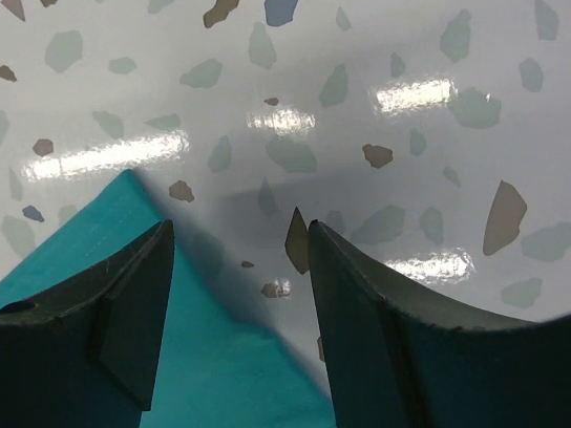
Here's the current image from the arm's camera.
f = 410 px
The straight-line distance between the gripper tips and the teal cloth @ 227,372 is 0.072 m.
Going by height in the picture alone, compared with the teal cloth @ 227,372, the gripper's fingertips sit higher.
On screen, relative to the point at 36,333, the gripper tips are higher.
